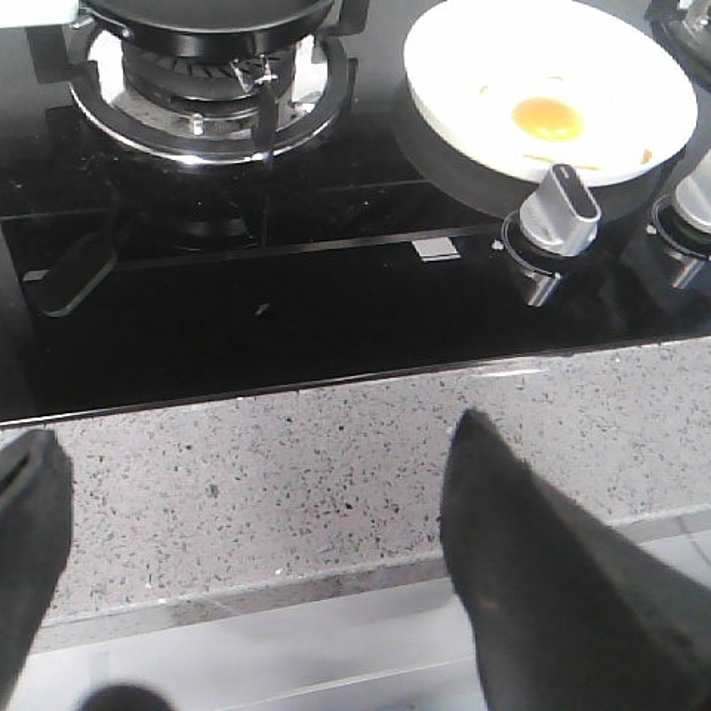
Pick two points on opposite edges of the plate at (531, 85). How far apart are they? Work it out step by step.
Real size: about 18.6 cm
Edges: (412, 93), (693, 93)
Size in the image = 693 - 412 = 281 px
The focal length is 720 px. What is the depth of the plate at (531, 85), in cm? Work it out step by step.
Depth = focal length * real size / size in the image = 720 * 18.6 / 281 = 47.7 cm
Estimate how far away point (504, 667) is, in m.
0.094
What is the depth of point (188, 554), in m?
0.296
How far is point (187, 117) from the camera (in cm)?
42.8
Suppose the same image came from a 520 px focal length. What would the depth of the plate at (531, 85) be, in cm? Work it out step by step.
Depth = focal length * real size / size in the image = 520 * 18.6 / 281 = 34.4 cm
